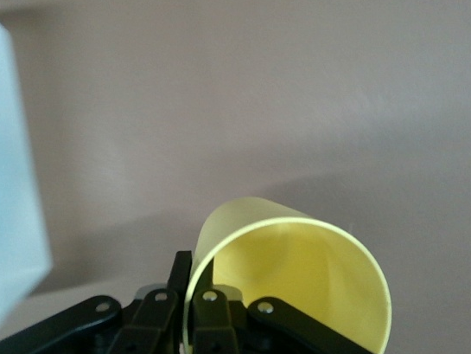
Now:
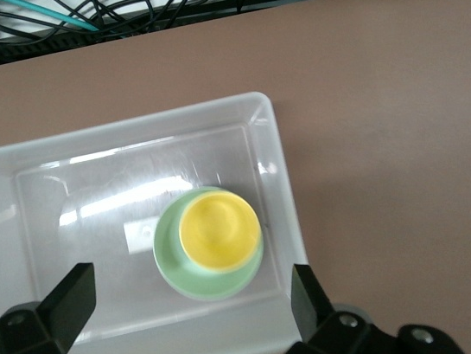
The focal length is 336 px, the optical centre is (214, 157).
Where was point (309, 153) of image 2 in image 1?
[97, 76]
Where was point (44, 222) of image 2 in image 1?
out of view
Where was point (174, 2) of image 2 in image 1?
out of view
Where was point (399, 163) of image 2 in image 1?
[224, 94]
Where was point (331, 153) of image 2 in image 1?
[127, 77]
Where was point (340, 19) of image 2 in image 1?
out of view
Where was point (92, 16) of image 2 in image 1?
out of view
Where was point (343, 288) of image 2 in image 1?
[136, 265]
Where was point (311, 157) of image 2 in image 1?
[99, 81]
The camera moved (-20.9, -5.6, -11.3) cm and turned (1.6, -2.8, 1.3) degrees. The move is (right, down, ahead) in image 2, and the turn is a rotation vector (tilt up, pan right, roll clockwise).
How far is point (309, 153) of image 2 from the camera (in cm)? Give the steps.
Same point in image 1: (97, 76)
Lens distortion: small
Corrected for the turn = (97, 76) rotated by (-1.6, 2.8, -1.3) degrees = (114, 89)
Disparity in x = 114 - 309 = -195 px
Pixels from centre = 114 - 214 = -100 px
Depth = (focal length × move right - pixels from centre × move ahead) / disparity = (336 × (-20.9) - (-100) × (-11.3)) / (-195) = (-7022.4 - 1130) / (-195) = -8152.4 / (-195) = 41.8 cm
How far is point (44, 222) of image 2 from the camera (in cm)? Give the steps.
Same point in image 1: out of view, so can't triangulate
Estimated depth ≈ 40.2 cm
